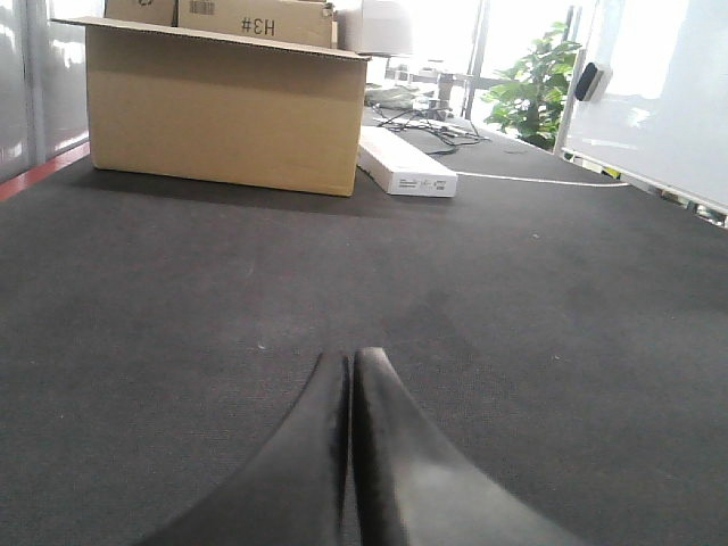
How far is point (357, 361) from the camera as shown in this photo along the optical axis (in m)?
0.108

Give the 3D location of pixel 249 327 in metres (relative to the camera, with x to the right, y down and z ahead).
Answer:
(-0.096, 0.073, 0.520)

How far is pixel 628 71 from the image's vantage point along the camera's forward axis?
155.3 centimetres

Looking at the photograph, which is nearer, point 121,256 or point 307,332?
point 307,332

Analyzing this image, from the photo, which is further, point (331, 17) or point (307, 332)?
point (331, 17)

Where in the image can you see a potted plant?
(534, 79)

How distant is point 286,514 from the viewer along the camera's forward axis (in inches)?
2.44

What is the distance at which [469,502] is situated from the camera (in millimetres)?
65

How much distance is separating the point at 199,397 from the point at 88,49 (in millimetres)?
713

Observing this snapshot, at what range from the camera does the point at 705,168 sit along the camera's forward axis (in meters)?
1.246

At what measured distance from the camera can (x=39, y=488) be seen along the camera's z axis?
317 mm

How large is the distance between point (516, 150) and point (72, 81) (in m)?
1.306

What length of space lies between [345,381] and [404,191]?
3.244 ft

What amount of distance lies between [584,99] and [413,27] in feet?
3.532

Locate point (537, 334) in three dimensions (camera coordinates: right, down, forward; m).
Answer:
(0.187, 0.088, 0.576)

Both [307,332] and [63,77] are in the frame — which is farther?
[63,77]

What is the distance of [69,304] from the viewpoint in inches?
20.46

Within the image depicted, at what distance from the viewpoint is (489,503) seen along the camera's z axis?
0.213ft
